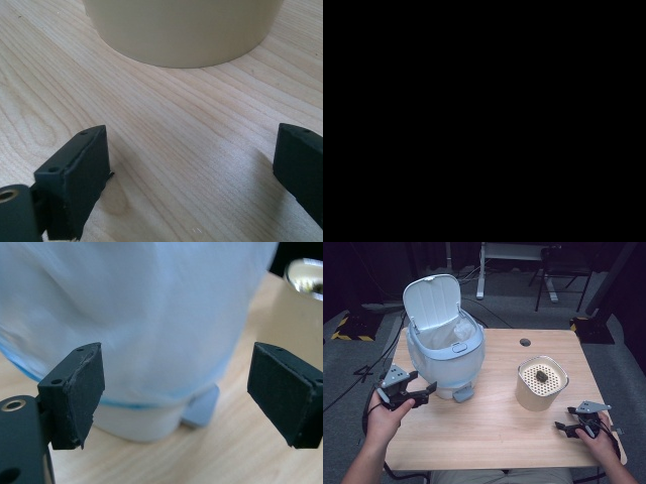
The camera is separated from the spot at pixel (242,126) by 11.3 cm.
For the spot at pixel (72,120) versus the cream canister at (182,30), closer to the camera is the cream canister at (182,30).
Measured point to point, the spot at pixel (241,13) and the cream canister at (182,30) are 3.6 cm apart.
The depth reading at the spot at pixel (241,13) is 10.7 cm.
